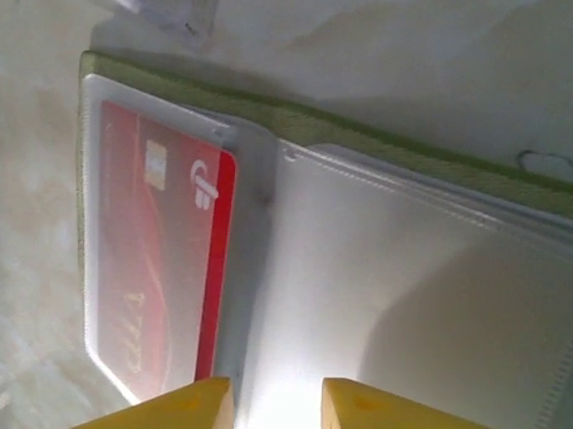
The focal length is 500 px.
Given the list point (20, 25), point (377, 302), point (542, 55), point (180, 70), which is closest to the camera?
point (542, 55)

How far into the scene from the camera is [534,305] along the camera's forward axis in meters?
0.08

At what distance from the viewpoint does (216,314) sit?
0.11 metres

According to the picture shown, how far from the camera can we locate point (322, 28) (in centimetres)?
9.9

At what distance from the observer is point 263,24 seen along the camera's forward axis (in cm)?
10.7

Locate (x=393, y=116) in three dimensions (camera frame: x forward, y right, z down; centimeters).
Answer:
(9.4, 2.0, -1.9)

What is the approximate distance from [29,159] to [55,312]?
62 mm

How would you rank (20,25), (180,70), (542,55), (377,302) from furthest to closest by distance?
(20,25) > (180,70) > (377,302) > (542,55)

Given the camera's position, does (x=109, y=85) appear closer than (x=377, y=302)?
No

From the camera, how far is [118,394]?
0.18 m

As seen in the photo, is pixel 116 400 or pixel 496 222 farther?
pixel 116 400

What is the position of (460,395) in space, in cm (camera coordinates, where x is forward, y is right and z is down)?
(9.6, 3.4, 3.5)

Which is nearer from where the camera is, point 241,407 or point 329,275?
point 329,275

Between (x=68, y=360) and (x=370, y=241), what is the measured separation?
15.6cm

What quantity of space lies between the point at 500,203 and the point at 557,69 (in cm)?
2.3

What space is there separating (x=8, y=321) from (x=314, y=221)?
191 mm

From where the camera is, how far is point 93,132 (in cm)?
13.3

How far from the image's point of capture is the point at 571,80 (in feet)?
0.25

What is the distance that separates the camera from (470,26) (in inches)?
3.26

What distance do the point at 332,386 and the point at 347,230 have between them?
32mm

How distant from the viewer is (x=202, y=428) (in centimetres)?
7.0

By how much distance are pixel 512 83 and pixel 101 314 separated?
0.13 m

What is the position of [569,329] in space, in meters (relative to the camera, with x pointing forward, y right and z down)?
(0.081, 0.046, 0.019)
